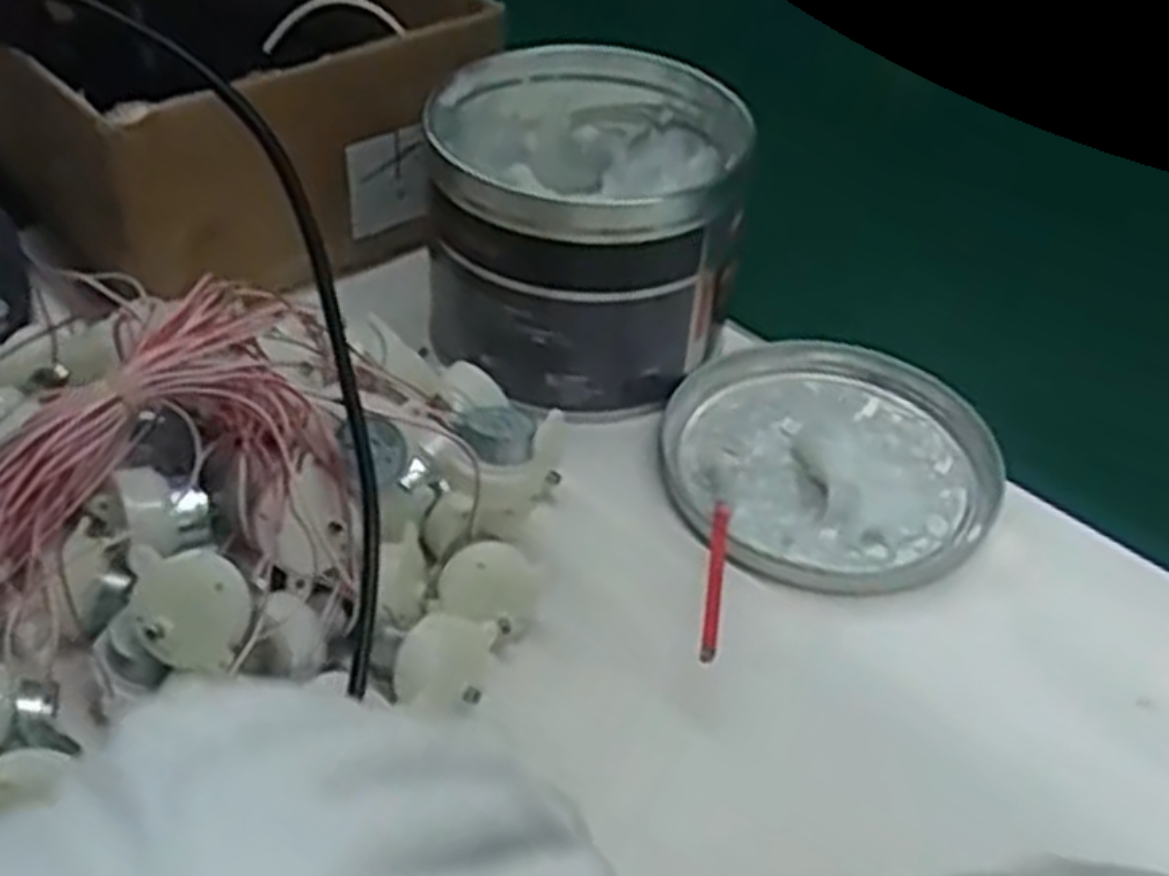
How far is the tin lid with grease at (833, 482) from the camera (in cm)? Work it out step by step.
Edge pixels: (661, 466), (1004, 466)
Actual span ~ 13.7 cm
Span in pixels = 1004 - 661 = 343 px
Focal length ~ 1190 px
Distance from the camera = focal length * actual span / span in pixels = 1190 * 13.7 / 343 = 47.5 cm
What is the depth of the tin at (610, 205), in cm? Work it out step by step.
Edge pixels: (588, 43), (588, 414)
Actual span ~ 15.7 cm
Span in pixels = 414 - 43 = 371 px
Distance from the camera = focal length * actual span / span in pixels = 1190 * 15.7 / 371 = 50.4 cm
